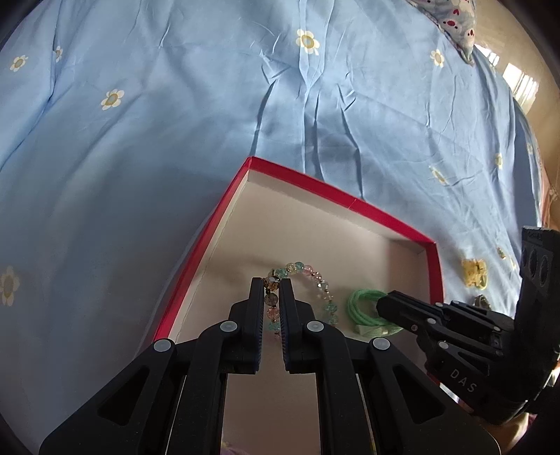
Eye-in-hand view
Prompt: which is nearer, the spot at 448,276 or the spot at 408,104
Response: spot at 448,276

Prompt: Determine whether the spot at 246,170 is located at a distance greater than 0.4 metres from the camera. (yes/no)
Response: No.

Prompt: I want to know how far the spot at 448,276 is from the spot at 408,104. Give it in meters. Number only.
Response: 0.323

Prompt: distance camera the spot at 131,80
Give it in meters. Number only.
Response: 0.240

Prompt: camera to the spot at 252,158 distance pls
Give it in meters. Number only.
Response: 0.170

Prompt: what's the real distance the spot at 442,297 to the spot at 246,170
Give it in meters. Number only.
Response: 0.213

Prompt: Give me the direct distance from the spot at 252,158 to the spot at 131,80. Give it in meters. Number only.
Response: 0.300

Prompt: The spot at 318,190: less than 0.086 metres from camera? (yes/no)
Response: No.

